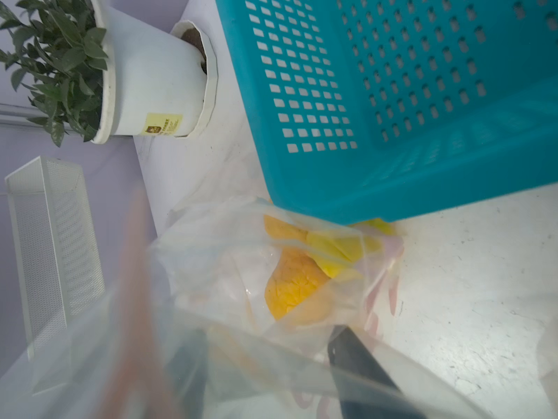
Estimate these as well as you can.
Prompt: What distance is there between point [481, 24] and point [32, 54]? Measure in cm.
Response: I get 39.5 cm.

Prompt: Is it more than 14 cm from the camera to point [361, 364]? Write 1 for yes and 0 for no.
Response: 0

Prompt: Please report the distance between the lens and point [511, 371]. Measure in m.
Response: 0.170 m, roughly.

